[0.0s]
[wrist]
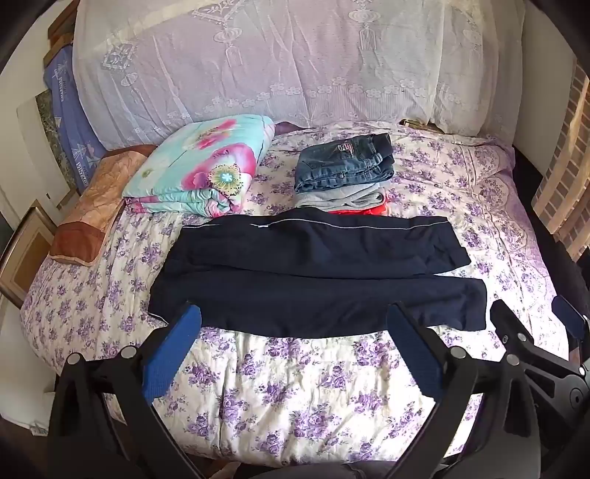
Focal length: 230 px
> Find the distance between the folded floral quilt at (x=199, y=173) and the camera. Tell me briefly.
Roughly 21.0 inches.
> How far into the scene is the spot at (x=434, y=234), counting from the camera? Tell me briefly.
About 19.5 inches from the camera.
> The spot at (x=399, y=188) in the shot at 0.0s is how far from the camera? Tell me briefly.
The depth is 24.3 inches.
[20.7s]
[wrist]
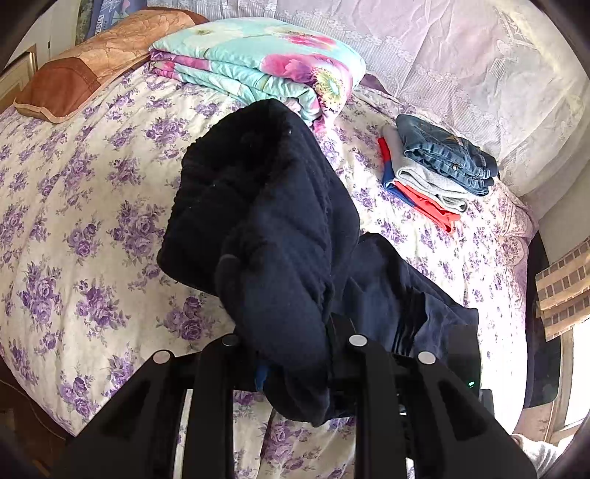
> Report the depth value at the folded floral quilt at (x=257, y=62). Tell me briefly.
12.1 inches or so.
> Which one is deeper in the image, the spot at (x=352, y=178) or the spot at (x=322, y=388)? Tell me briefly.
I'd go with the spot at (x=352, y=178).
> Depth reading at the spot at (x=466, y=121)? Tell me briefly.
About 20.2 inches from the camera.
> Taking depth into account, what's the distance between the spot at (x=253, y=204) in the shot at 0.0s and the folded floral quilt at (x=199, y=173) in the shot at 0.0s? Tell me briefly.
6.7 inches or so.
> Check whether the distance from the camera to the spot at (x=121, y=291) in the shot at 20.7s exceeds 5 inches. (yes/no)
Yes
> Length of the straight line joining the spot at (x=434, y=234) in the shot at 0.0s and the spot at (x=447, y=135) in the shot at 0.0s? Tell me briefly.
Roughly 17.3 inches in a straight line.
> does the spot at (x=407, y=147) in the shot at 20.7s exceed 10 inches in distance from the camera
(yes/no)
Yes
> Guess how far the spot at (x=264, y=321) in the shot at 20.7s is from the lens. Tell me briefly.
That's 2.7 inches.
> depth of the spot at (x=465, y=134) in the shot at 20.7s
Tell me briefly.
I'd estimate 21.4 inches.
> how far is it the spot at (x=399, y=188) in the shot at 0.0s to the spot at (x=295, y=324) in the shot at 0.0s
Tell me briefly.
~19.6 inches
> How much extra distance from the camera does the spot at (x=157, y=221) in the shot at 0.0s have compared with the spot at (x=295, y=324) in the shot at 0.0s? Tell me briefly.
I'd say 7.5 inches.
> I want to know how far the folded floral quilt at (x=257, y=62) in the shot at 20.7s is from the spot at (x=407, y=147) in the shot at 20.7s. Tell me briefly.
roughly 12.1 inches
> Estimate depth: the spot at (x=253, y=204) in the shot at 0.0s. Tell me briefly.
Approximately 23.7 inches.
